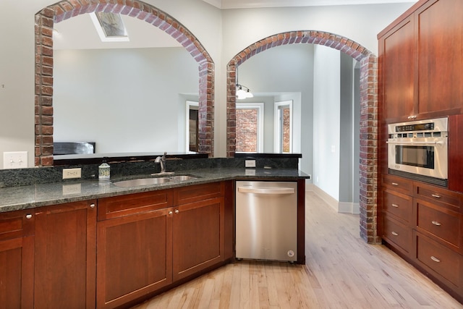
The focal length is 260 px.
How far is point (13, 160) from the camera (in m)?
1.862
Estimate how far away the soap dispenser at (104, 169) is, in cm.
215.8
